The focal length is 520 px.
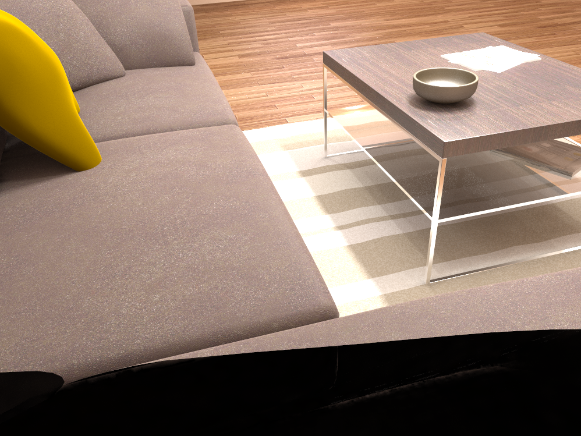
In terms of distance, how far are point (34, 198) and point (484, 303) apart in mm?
1097

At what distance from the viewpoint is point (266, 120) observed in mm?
3219

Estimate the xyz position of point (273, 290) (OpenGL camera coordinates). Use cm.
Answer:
(-3, -14, -100)

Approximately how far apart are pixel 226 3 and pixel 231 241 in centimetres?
624

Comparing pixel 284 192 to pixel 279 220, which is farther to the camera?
pixel 284 192

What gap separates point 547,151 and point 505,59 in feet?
1.42

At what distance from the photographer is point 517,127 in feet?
5.26

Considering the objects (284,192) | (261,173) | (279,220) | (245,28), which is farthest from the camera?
(245,28)

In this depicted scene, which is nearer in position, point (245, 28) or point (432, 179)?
point (432, 179)

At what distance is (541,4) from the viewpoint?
5.80 m

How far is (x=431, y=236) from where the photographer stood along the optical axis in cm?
172

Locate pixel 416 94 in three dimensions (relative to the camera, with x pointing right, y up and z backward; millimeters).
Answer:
(443, 436, -1816)

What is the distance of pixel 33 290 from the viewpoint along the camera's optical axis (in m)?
1.02

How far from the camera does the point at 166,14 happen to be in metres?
2.25

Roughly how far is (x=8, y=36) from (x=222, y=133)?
64 centimetres

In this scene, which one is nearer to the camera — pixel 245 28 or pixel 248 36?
pixel 248 36

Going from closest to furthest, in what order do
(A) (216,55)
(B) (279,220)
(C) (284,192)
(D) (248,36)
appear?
(B) (279,220) → (C) (284,192) → (A) (216,55) → (D) (248,36)

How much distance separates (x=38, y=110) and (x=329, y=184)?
1.42 m

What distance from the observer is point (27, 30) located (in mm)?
1474

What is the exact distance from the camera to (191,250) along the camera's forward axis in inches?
43.2

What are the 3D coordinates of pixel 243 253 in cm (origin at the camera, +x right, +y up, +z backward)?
(-10, -8, -110)

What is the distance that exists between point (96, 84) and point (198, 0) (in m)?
5.15

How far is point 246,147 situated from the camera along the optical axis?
1.58m
